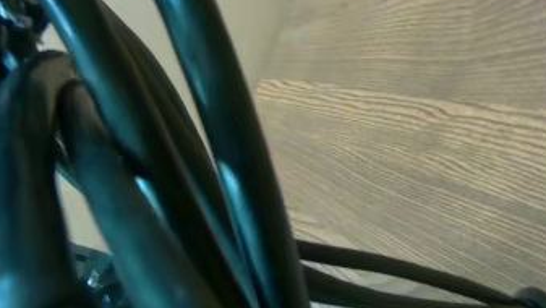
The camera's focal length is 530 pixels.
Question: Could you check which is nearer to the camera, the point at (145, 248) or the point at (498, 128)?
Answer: point at (145, 248)

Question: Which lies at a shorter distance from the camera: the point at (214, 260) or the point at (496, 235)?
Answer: point at (214, 260)

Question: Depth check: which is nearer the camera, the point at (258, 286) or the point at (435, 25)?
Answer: point at (258, 286)

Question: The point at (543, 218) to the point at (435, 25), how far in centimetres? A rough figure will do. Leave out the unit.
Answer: 27

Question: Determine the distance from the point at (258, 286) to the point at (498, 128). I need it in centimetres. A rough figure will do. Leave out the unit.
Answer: 39

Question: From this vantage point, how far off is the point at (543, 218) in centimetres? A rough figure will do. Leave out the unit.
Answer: 35

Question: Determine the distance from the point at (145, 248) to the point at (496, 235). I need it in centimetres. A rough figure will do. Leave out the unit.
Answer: 36

